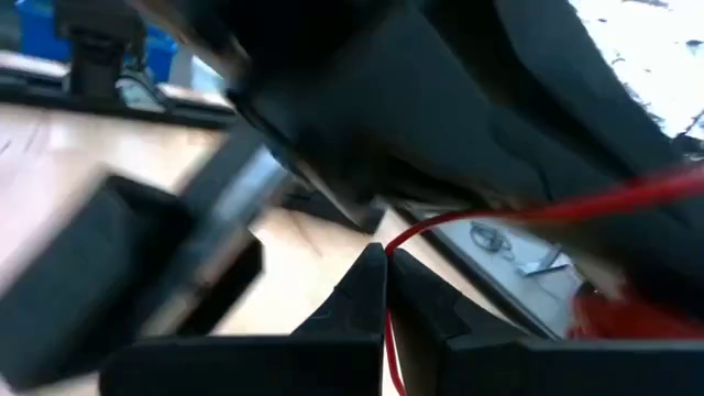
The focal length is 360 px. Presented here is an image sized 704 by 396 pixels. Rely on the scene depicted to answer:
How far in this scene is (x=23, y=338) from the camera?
0.176ft

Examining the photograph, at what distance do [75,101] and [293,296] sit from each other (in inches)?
14.74

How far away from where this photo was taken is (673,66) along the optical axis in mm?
3356

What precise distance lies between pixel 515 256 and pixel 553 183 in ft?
9.082

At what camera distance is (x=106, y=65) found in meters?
0.438

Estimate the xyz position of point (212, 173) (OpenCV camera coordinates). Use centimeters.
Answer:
(-3.2, -0.6, 8.0)

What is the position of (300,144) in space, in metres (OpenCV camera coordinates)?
(-0.009, -0.009, 0.058)

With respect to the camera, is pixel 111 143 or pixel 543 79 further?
pixel 111 143

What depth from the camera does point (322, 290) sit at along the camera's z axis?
0.334m

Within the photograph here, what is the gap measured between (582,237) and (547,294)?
2546 mm

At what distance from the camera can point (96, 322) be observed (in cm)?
5.8

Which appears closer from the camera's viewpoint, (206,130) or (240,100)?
(240,100)

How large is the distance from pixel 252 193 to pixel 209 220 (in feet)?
0.036

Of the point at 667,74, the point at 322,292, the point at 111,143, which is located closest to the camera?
the point at 322,292

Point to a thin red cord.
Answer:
(497, 215)

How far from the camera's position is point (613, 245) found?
0.202 ft

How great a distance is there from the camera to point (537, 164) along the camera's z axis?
0.200ft

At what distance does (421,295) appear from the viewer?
7.4 centimetres
